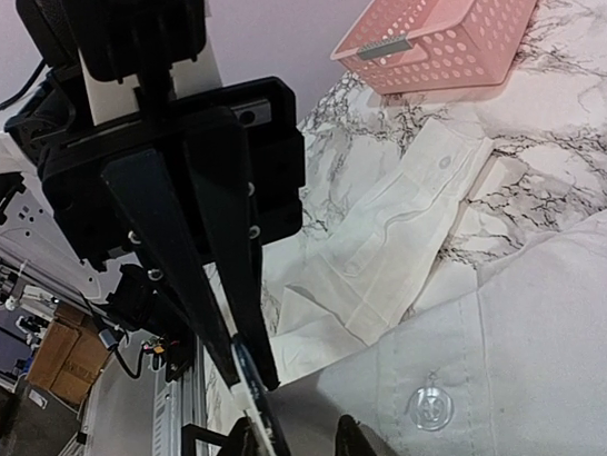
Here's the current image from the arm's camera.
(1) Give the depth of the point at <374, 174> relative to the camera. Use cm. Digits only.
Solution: 38.9
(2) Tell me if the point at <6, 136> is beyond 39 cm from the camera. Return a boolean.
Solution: False
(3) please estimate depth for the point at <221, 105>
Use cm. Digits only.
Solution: 13.6
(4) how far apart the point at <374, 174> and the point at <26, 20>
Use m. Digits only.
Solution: 0.334
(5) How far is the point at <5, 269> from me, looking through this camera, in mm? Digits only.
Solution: 817
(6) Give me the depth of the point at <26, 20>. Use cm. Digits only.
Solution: 14.0
